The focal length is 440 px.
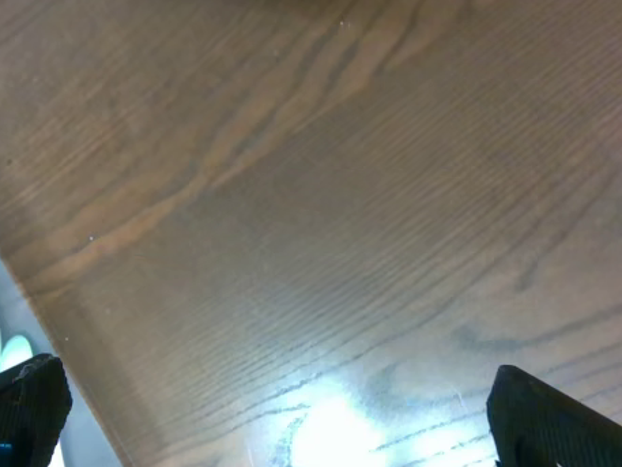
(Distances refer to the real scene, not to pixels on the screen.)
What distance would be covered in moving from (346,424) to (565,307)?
0.573ft

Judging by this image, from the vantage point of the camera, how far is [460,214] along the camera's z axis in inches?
12.38

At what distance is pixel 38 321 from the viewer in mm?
350

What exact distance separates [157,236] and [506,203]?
0.254 meters

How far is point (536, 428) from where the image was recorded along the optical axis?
0.265ft

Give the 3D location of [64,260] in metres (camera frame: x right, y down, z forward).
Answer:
(-0.201, 0.022, 0.343)

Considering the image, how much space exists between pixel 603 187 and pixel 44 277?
1.375 ft

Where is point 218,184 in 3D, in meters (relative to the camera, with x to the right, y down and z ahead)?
(-0.070, -0.037, 0.327)

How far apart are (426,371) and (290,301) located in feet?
0.361

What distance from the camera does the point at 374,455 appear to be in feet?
1.101

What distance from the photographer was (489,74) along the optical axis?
0.305 metres

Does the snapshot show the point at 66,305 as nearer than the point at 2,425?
No

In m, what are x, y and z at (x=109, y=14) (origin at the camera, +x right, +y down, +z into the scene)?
(-0.153, -0.167, 0.322)

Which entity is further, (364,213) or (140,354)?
(140,354)

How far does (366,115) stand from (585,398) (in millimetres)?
247

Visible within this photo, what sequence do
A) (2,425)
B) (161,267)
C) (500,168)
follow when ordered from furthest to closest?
1. (161,267)
2. (500,168)
3. (2,425)

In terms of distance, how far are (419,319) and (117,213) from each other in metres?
0.242

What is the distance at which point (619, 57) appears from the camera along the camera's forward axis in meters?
0.298

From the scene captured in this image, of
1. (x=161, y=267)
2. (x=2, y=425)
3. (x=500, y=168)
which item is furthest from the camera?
(x=161, y=267)

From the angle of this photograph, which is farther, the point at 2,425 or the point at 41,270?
the point at 41,270

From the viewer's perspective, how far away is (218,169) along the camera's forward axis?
1.068 ft

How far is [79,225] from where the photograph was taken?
1.112 feet

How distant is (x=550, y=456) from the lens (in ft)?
0.260
